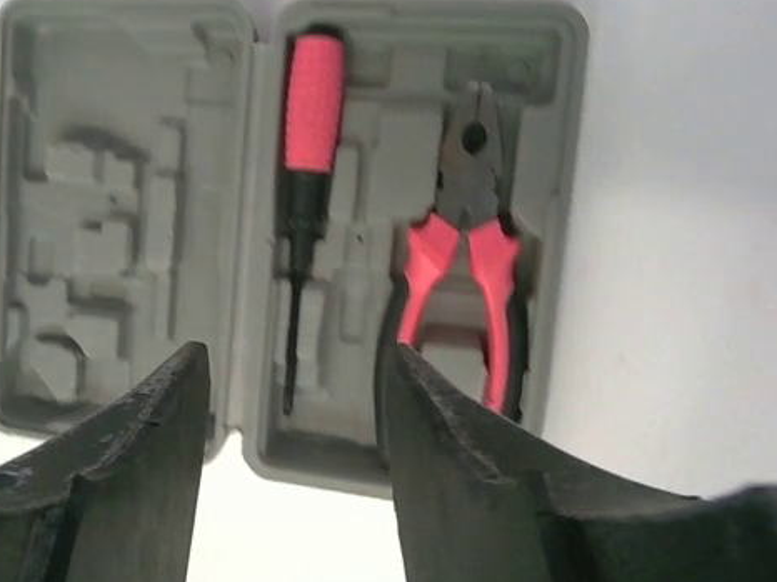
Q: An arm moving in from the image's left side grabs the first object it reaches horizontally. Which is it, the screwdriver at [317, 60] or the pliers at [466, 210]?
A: the screwdriver
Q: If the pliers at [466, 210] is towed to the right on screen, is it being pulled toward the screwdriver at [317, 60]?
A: no
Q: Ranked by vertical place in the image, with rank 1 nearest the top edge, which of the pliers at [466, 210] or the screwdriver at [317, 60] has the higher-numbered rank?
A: the pliers
